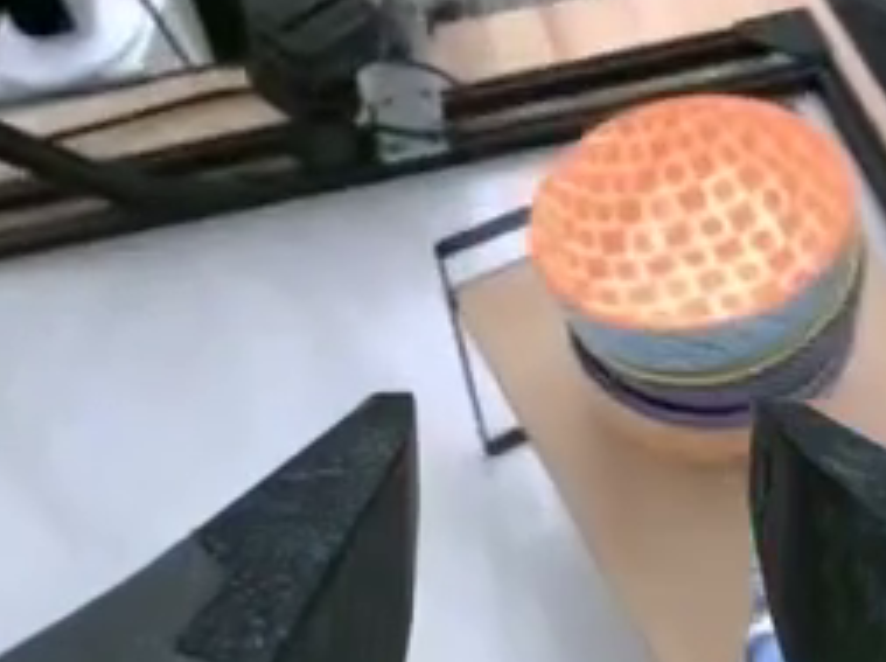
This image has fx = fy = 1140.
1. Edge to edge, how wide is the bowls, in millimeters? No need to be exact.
123
